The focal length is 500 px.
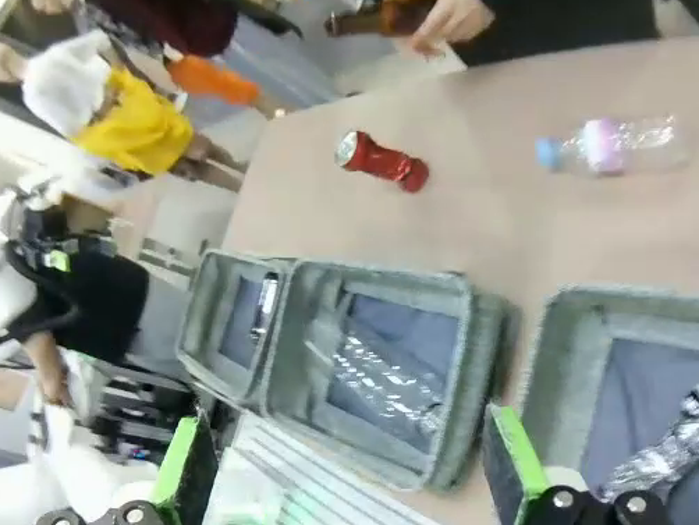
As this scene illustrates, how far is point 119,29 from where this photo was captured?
1.752 m

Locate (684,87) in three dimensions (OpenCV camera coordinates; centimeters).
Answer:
(36.5, -19.7, 44.5)

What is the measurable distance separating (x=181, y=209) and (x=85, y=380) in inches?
36.27

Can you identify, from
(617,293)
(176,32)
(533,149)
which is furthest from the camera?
(176,32)

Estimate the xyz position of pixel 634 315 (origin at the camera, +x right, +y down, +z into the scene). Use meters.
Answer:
(0.263, 0.045, 0.414)

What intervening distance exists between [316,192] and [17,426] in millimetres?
5080

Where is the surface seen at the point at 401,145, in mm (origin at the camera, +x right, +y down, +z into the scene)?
(80, -180, 761)

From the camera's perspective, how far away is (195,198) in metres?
2.373

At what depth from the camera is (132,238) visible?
208.4cm

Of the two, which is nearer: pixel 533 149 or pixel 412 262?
pixel 533 149

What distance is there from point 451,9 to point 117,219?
7.128ft

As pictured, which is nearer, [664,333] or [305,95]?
[664,333]

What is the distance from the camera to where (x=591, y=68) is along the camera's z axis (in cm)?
54.7

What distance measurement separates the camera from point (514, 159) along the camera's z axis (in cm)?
59.3

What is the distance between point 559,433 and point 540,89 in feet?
1.375

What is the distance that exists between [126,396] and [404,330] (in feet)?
7.802

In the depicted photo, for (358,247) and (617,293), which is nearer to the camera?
(617,293)

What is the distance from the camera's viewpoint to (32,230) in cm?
70.5

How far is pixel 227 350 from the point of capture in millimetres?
931

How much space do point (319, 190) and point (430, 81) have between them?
27.0 cm

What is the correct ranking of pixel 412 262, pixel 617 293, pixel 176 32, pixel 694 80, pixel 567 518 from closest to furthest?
pixel 567 518, pixel 617 293, pixel 694 80, pixel 412 262, pixel 176 32

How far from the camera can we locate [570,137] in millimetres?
493

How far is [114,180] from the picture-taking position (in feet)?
16.818
